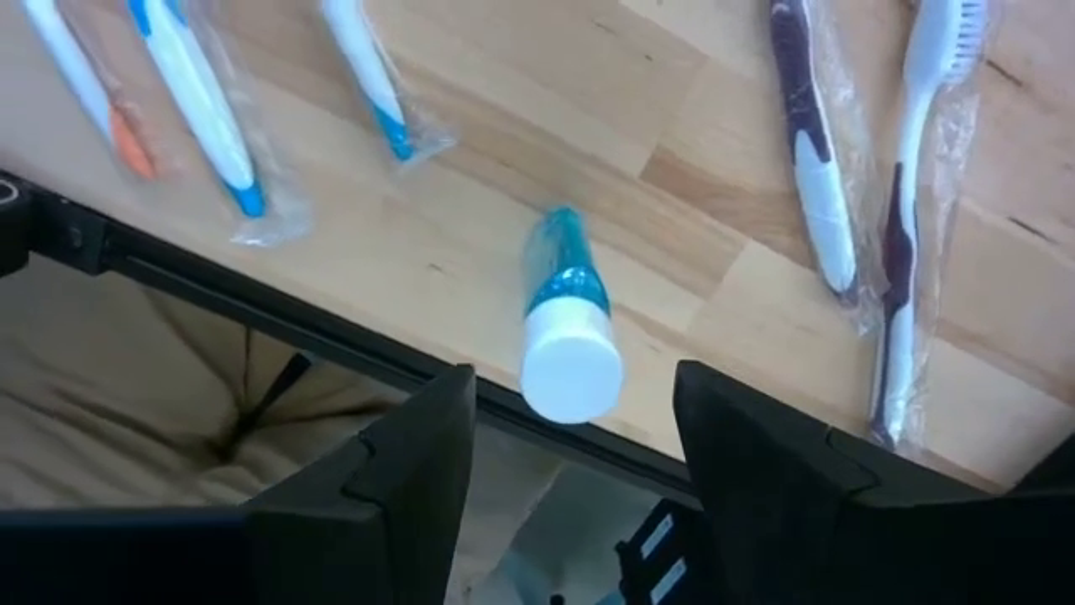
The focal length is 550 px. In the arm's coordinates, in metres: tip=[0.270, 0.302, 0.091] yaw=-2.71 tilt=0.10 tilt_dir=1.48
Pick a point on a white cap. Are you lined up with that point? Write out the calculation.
White cap: pixel (573, 363)
Going straight down, the gripper lands at: (586, 381)
Gap right in the image ~ -0.002 m
Gap up in the image ~ 0.004 m
Image right, in the arm's axes = (cos(yaw), sin(yaw)) = (cos(-2.71), sin(-2.71)) = (-0.908, -0.418)
Image up, in the arm's axes = (-sin(yaw), cos(yaw)) = (0.418, -0.908)
Move = gap right * image right + gap up * image up = -0.002 * (-0.908, -0.418) + 0.004 * (0.418, -0.908) = (0.003, -0.003) m
Goal = tip + move = (0.270, 0.302) + (0.003, -0.003) = (0.273, 0.299) m
Length of the move = sqrt(0.003**2 + (-0.003)**2) = 0.004 m
Lined up (within 0.02 m)? 0.004 < 0.02, so yes
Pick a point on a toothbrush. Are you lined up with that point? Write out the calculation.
Toothbrush: pixel (177, 52)
Going straight down, the gripper lands at: (586, 381)
Gap right in the image ~ -0.125 m
Gap up in the image ~ 0.060 m
Image right, in the arm's axes = (cos(yaw), sin(yaw)) = (cos(-2.71), sin(-2.71)) = (-0.908, -0.418)
Image up, in the arm's axes = (-sin(yaw), cos(yaw)) = (0.418, -0.908)
Move = gap right * image right + gap up * image up = -0.125 * (-0.908, -0.418) + 0.060 * (0.418, -0.908) = (0.139, -0.002) m
Goal = tip + move = (0.270, 0.302) + (0.139, -0.002) = (0.409, 0.300) m
Length of the move = sqrt(0.139**2 + (-0.002)**2) = 0.139 m
Lined up (within 0.02 m)? 0.139 >= 0.02, so no
